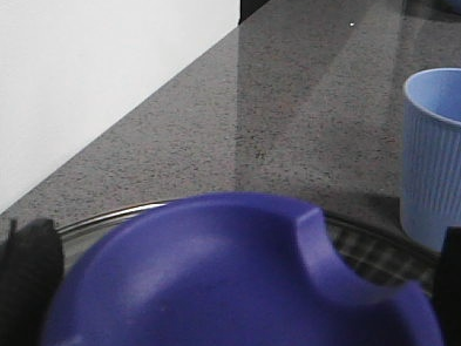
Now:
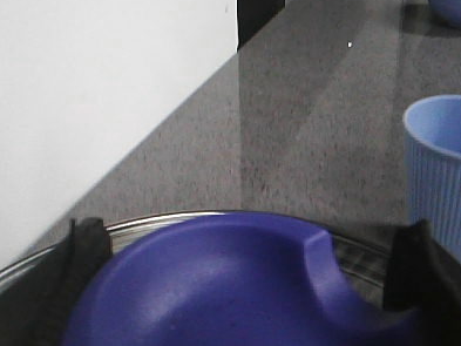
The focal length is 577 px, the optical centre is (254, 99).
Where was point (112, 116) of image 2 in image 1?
[109, 76]
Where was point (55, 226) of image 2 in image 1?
[47, 181]
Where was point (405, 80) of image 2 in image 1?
[405, 60]
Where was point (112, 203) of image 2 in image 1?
[105, 162]
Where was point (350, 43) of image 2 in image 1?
[351, 24]
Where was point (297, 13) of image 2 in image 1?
out of view
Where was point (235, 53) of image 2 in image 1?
[235, 27]
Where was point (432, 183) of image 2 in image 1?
[429, 150]
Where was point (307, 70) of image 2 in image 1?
[308, 47]
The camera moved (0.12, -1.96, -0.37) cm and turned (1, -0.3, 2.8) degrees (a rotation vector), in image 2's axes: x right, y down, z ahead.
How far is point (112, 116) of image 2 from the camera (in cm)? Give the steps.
Match in image 1: (109, 76)
Lens distortion: small
Without the rotation = (109, 76) rotated by (-1, 0.3, -2.8) degrees = (112, 93)
Parallax in y = 93 − 116 = -23 px
Pixels from centre = 93 − 99 = -6 px
Depth = (focal length × move down − pixels from centre × move ahead) ÷ parallax = (577 × (-1.96) − (-6) × (-0.37)) ÷ (-23) = (-1130.92 − 2.22) ÷ (-23) = -1133.14 ÷ (-23) = 49.3 cm
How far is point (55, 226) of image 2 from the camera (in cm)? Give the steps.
Match in image 1: (47, 181)
Lens distortion: small
Without the rotation = (47, 181) rotated by (-1, 0.3, -2.8) degrees = (54, 201)
Parallax in y = 201 − 226 = -25 px
Pixels from centre = 201 − 99 = 102 px
Depth = (focal length × move down − pixels from centre × move ahead) ÷ parallax = (577 × (-1.96) − 102 × (-0.37)) ÷ (-25) = (-1130.92 − (-37.74)) ÷ (-25) = -1093.18 ÷ (-25) = 43.7 cm
